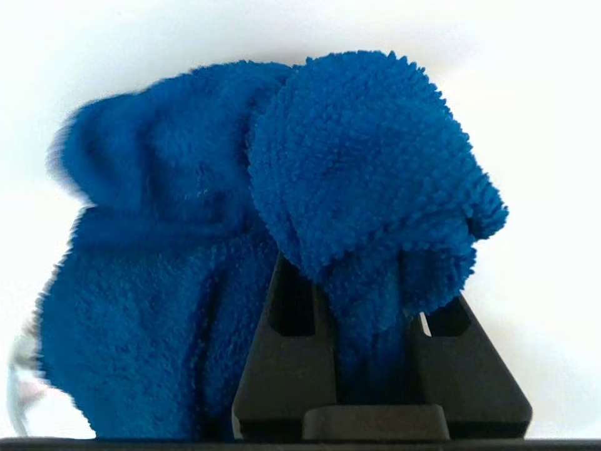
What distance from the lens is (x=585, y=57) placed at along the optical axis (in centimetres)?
16.2

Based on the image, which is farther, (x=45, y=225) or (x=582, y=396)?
(x=45, y=225)

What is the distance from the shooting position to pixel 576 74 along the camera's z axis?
16.4 cm

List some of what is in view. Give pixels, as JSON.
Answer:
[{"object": "fluffy blue towel", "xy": [352, 157]}]

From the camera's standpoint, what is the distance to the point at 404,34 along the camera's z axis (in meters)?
0.163

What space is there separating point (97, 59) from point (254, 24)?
0.059 meters

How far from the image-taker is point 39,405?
0.637 feet

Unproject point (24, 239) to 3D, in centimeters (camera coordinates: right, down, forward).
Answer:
(-13.4, 0.7, 20.4)

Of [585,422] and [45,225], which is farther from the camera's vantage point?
[45,225]

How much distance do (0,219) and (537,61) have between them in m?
0.256

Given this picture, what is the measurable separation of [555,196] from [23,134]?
0.737 feet

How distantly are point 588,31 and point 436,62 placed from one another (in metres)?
0.059

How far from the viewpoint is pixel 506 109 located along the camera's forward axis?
0.173m

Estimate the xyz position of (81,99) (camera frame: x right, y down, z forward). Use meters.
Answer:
(-0.087, -0.050, 0.166)

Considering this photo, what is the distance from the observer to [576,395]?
0.155m

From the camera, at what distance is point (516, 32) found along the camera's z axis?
0.163m

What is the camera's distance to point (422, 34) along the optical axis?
0.163 meters
